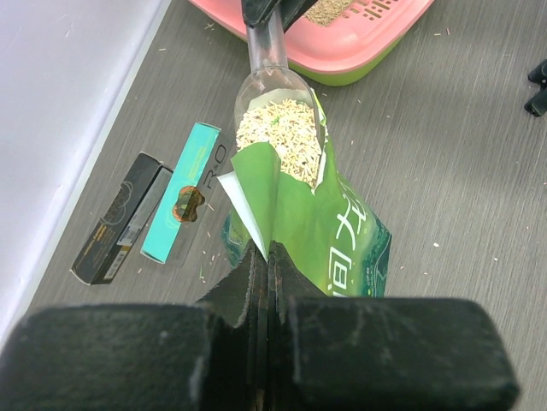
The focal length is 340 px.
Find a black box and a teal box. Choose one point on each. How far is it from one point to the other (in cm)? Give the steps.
Black box: pixel (105, 250), depth ≈ 44.1 cm
Teal box: pixel (203, 156), depth ≈ 43.6 cm
Offset across the image ≈ 18.0 cm
Depth offset = 44.1 − 43.6 = 0.5 cm
Distance = √(offset across the image² + depth offset²) = √(18.0² + 0.5²) = 18.0 cm
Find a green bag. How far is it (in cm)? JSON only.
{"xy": [337, 243], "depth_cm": 23.2}
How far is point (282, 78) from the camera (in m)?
0.221
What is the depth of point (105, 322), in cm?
3.3
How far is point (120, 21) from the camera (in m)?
0.543
